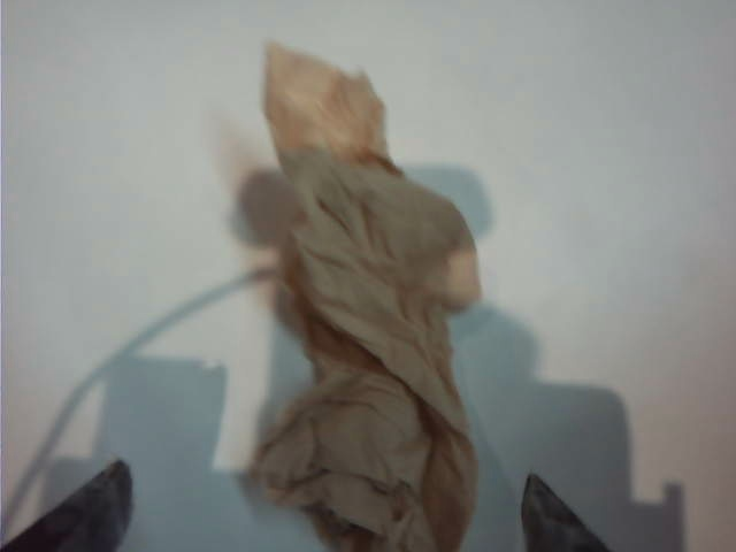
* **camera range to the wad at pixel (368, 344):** 14.2 cm
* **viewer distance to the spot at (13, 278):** 18.0 cm
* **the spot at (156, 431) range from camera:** 16.2 cm
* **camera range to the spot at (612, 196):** 17.2 cm
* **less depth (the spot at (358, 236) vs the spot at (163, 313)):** the spot at (358, 236)
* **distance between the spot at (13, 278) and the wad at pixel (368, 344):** 12.9 cm
